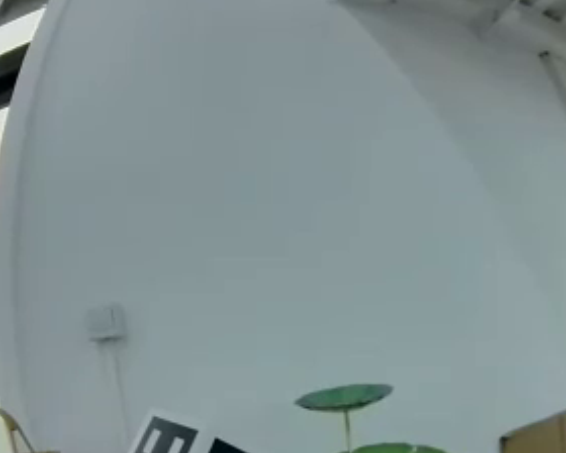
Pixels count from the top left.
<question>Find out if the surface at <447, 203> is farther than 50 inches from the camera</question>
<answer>No</answer>
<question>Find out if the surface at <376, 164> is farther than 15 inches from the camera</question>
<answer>Yes</answer>
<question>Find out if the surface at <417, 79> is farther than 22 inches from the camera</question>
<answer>Yes</answer>
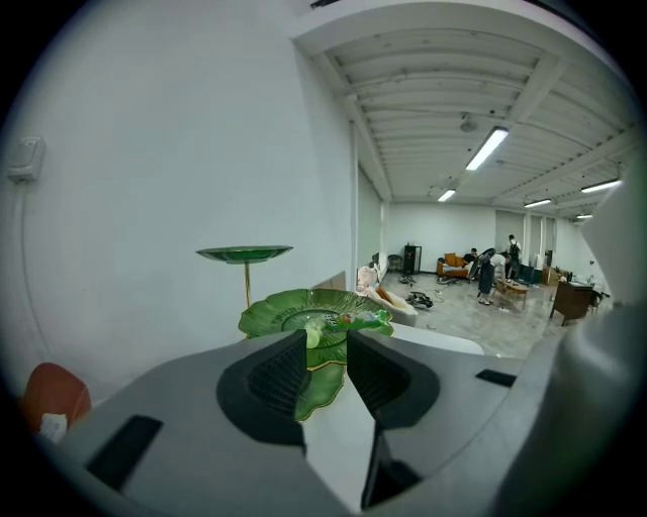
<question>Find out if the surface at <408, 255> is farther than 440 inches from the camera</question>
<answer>No</answer>
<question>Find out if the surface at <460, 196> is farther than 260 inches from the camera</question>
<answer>No</answer>
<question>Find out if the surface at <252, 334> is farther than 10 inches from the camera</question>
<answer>No</answer>
